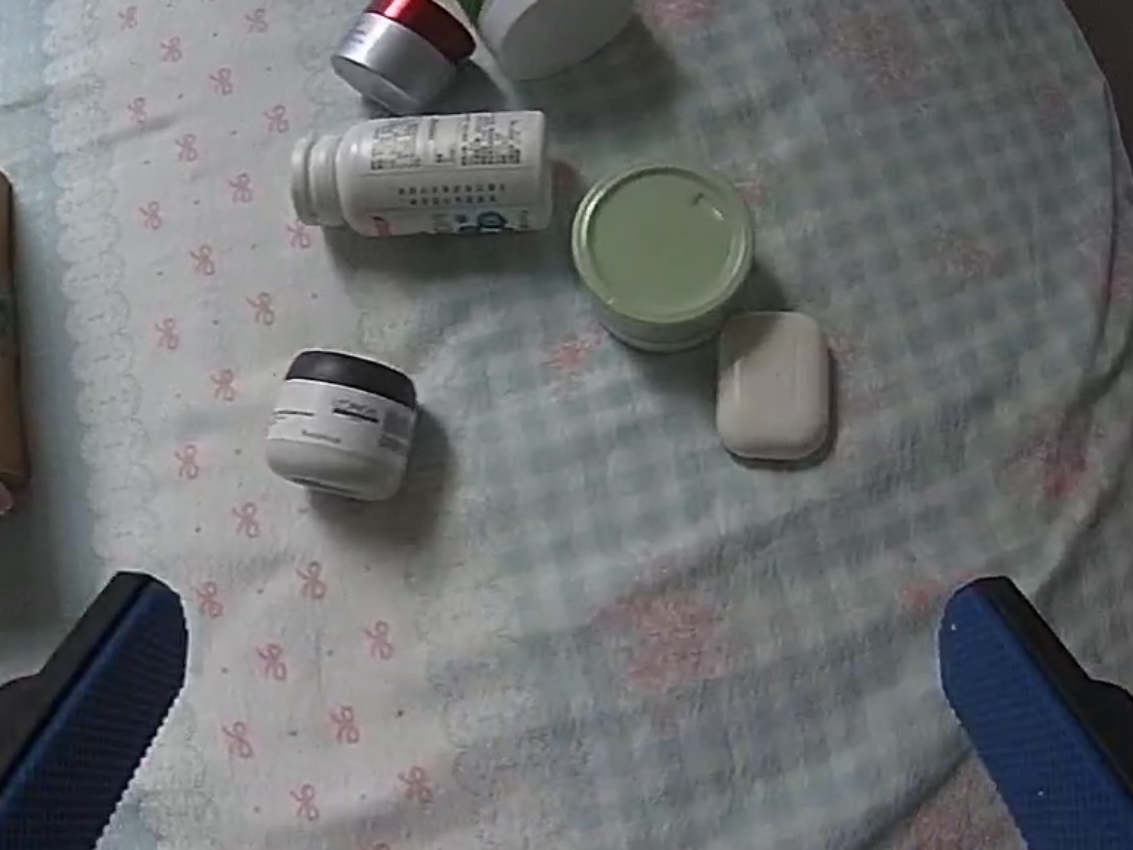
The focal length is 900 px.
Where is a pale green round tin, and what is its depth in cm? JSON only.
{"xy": [664, 250], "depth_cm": 33.5}
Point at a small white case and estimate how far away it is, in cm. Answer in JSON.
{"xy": [775, 410], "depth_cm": 33.8}
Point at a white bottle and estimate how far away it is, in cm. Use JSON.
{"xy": [432, 176], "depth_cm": 34.7}
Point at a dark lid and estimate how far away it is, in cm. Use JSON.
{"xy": [353, 372], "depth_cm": 33.0}
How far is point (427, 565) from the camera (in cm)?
34.7
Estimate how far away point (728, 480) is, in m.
0.344
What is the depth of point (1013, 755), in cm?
8.7
